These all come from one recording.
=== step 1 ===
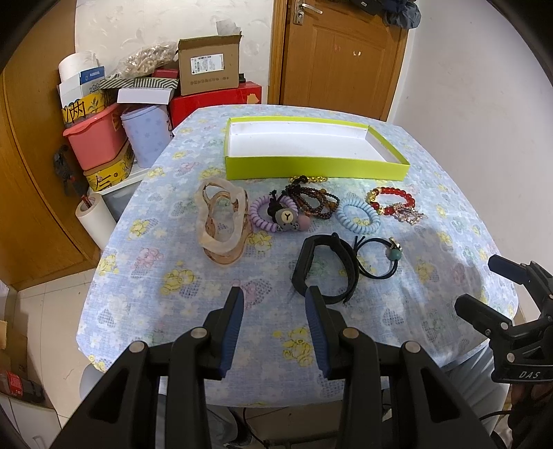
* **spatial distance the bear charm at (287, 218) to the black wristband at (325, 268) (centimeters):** 5.7
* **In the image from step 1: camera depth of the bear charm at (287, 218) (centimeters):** 19.5
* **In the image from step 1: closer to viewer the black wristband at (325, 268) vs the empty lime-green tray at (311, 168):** black wristband
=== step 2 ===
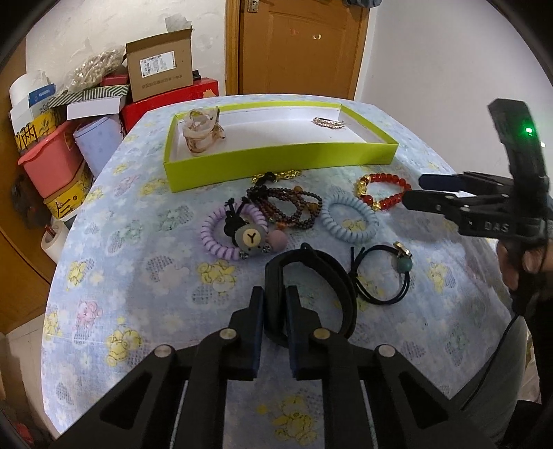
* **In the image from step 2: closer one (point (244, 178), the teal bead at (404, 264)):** teal bead at (404, 264)
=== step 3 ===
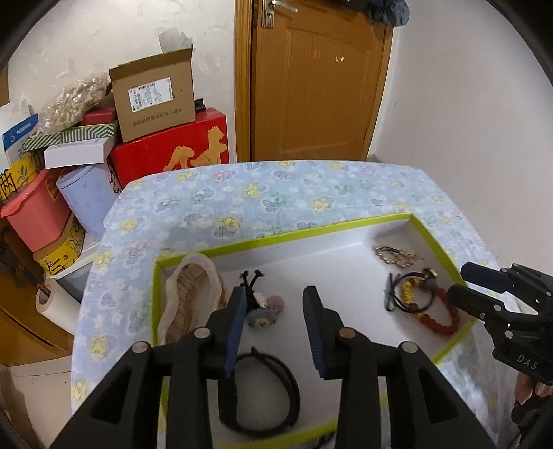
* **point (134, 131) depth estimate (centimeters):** 47.5
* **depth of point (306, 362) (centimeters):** 13.8
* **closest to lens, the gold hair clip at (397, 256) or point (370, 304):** point (370, 304)
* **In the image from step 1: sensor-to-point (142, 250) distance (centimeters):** 18.3
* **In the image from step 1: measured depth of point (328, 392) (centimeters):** 11.5
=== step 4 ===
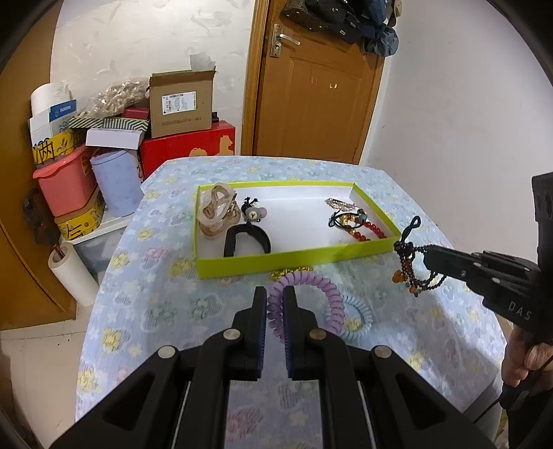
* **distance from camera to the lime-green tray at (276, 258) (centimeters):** 22.2
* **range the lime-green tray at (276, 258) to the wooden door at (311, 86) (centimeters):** 106.4
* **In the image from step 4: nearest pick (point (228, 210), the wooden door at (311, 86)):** point (228, 210)
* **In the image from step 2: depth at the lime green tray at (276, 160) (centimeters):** 19.4
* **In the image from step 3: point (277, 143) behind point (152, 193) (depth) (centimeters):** 65.3
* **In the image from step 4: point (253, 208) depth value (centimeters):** 28.7
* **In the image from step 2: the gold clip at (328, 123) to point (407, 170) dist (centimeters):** 14.5
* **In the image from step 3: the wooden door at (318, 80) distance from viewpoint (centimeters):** 75.3
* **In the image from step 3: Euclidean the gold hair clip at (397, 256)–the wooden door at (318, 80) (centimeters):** 91.7
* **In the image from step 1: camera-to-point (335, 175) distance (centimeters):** 27.1
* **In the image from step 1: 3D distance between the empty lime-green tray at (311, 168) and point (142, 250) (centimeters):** 21.8
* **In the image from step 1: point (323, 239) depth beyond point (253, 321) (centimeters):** 3.8
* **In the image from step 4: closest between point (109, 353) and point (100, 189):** point (109, 353)
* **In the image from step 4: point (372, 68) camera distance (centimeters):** 92.6
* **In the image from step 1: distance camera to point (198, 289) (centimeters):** 16.4
